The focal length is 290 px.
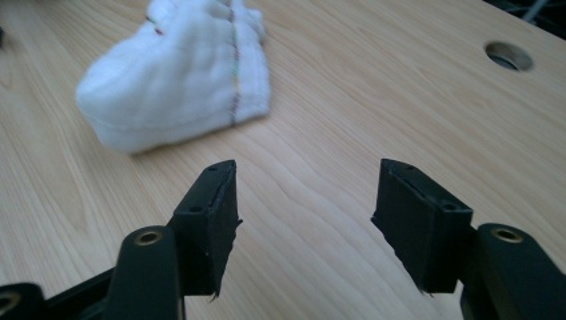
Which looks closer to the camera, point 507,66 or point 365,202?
point 365,202

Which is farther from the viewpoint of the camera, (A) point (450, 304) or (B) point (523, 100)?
(B) point (523, 100)

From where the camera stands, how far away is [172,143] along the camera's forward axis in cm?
20.1

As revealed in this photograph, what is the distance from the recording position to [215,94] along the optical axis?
0.205m

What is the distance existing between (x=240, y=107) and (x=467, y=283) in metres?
0.180

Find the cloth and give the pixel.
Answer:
(178, 76)

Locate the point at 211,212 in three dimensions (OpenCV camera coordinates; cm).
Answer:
(-1.7, 1.3, 7.1)

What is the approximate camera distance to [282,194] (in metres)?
0.189

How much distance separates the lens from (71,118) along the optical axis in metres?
0.208

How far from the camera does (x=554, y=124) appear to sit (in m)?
0.247

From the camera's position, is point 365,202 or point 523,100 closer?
point 365,202

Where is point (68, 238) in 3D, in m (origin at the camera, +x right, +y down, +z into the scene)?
(-0.121, 0.044, 0.163)

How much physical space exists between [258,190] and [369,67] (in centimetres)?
16.3

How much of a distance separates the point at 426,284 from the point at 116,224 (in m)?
0.164

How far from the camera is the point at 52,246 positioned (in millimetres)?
160

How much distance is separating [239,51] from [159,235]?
0.187 meters

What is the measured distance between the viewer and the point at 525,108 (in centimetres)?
25.5

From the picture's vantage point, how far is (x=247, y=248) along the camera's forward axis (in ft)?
0.552
